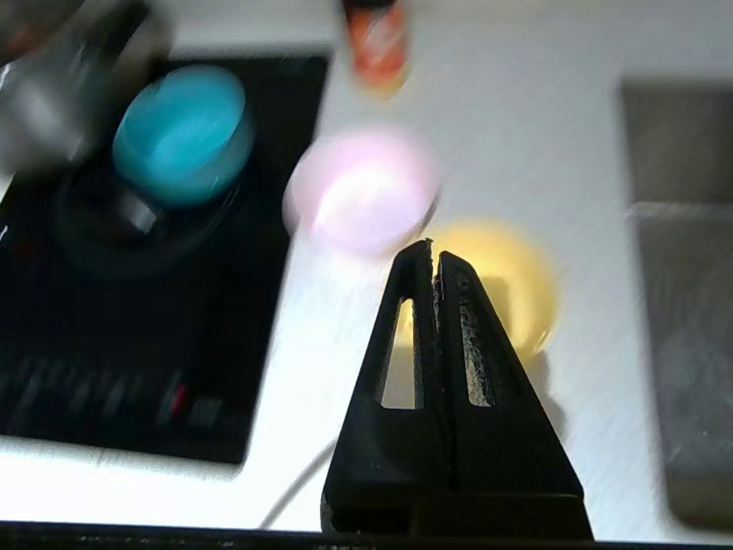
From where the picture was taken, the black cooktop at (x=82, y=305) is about 45.0 cm away.
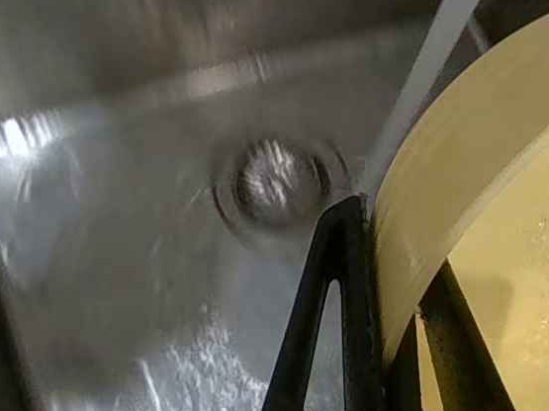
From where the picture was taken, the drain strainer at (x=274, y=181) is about 55.4 cm away.
